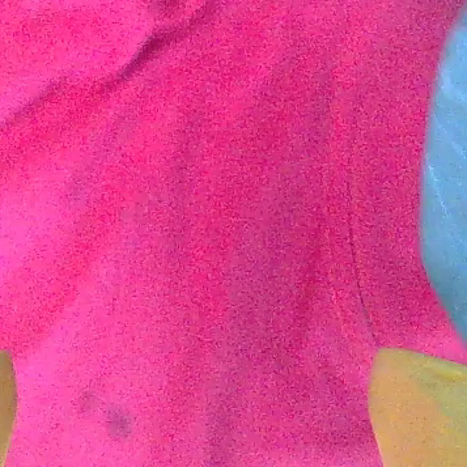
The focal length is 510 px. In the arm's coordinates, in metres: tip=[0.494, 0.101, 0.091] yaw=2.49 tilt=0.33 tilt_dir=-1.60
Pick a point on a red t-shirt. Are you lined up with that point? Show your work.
Red t-shirt: pixel (96, 121)
Where the gripper would land: (233, 256)
Offset right in the picture ~ -0.043 m
Offset up in the picture ~ 0.041 m
Picture right, in the arm's axes = (cos(yaw), sin(yaw)) = (cos(2.49), sin(2.49)) = (-0.795, 0.606)
Picture up, in the arm's axes = (-sin(yaw), cos(yaw)) = (-0.606, -0.795)
Move = offset right * picture right + offset up * picture up = -0.043 * (-0.795, 0.606) + 0.041 * (-0.606, -0.795) = (0.009, -0.059) m
Target = tip + move = (0.494, 0.101) + (0.009, -0.059) = (0.503, 0.042) m
Length of the move = sqrt(0.009**2 + (-0.059)**2) = 0.060 m
Lined up (within 0.02 m)? 0.060 >= 0.02, so no
